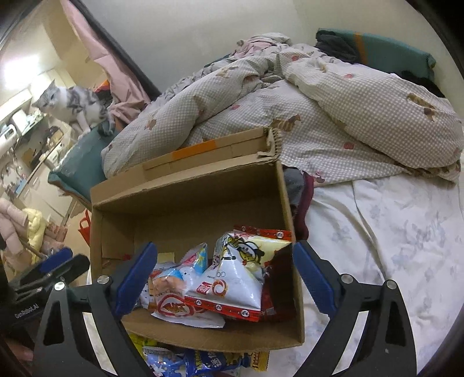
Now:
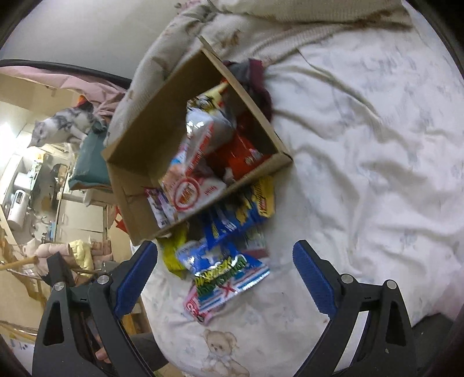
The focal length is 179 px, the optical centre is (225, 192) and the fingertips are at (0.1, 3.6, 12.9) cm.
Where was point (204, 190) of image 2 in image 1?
[198, 315]
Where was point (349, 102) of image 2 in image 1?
[376, 278]
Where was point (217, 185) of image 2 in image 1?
[216, 321]
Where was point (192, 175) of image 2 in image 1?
[192, 304]
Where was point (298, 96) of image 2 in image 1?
[334, 245]
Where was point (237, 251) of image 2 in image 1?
out of view
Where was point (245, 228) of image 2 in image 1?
[229, 368]
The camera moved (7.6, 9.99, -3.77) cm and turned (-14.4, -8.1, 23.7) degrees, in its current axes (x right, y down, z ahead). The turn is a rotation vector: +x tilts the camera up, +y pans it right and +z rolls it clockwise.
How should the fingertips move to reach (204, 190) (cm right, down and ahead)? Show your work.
Match in image 1: (198, 315)
Lens distortion: too large to triangulate
Depth by eye ≈ 24.4 cm
Right of the camera = (x - centre x) · depth / focal length = (204 - 225) · 24.4 / 179 = -2.9 cm
Down from the camera = (y - centre y) · depth / focal length = (190 - 192) · 24.4 / 179 = -0.3 cm
From the fingertips = (right, down, depth) - fingertips = (-2.9, -0.3, 24.4) - (0.1, 3.6, 12.9) = (-3.0, -3.9, 11.5) cm
If I closed now, would that point be between the fingertips? no
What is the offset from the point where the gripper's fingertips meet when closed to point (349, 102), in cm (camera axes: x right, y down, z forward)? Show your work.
Match in image 1: (376, 278)
Lens distortion: too large to triangulate
Depth by eye ≈ 16.8 cm
Right of the camera ≈ 16.3 cm
Down from the camera ≈ -11.8 cm
From the fingertips = (right, down, depth) - fingertips = (16.3, -11.8, 16.8) - (0.1, 3.6, 12.9) = (16.2, -15.4, 3.9) cm
If I closed now, would that point be between the fingertips? no
